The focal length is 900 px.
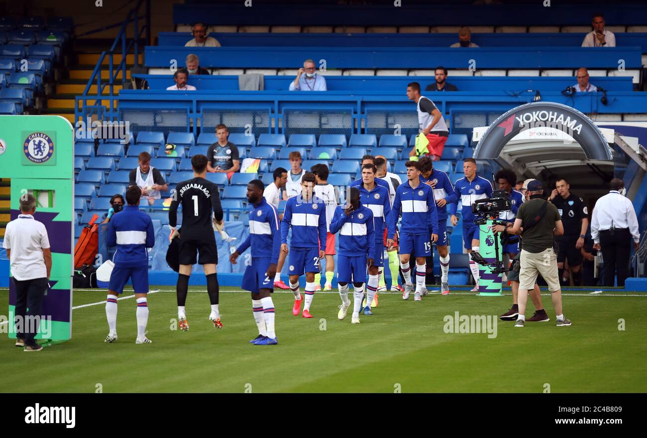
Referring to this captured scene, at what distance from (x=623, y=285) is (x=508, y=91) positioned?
617cm

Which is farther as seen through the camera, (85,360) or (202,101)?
(202,101)

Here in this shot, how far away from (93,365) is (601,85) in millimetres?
17170

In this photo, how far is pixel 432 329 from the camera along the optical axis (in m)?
12.8

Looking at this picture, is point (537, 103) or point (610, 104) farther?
point (610, 104)

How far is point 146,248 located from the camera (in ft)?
38.8

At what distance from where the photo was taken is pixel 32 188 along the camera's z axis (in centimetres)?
1162

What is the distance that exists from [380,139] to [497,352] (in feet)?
39.9

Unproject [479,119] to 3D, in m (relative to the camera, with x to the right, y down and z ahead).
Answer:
(3.86, -2.46, 22.17)

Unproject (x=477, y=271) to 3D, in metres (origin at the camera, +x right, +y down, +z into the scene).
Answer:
(3.03, 1.03, 17.64)

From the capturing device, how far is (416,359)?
10195 mm

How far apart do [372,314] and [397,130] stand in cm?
910

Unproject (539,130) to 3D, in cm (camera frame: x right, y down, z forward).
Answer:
(467, -191, 1939)

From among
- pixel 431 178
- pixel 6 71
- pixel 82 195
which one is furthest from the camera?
pixel 6 71

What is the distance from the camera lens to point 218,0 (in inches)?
1169

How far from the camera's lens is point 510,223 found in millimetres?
13422

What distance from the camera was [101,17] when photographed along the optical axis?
1188 inches

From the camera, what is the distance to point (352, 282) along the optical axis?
13531 mm

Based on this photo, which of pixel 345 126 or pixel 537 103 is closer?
pixel 537 103

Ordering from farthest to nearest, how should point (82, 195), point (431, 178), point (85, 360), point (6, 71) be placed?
point (6, 71) → point (82, 195) → point (431, 178) → point (85, 360)

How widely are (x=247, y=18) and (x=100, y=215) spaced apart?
9831 millimetres

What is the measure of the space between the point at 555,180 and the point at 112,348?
14823 millimetres
